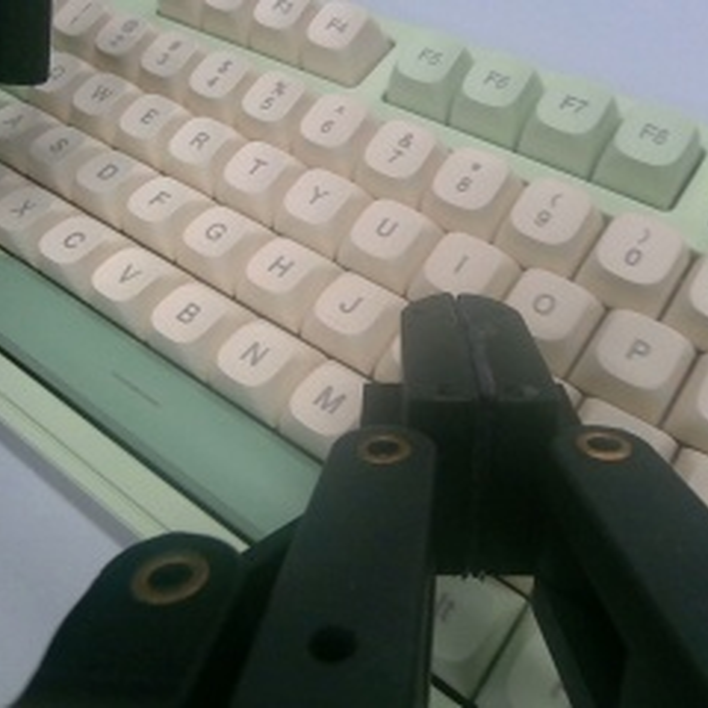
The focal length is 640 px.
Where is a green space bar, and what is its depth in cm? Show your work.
Pixel: (216, 452)
Edge pixels: (106, 430), (158, 354)
Size in the image = √((158 − 106)² + (430 − 354)²) = 92 px
True size ≈ 1.8 cm
Distance = focal length × true size / size in the image = 640 × 1.8 / 92 = 12.5 cm
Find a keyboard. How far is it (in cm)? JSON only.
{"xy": [146, 234], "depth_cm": 14.7}
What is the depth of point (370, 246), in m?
0.135
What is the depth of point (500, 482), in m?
0.078
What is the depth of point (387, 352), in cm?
12.3
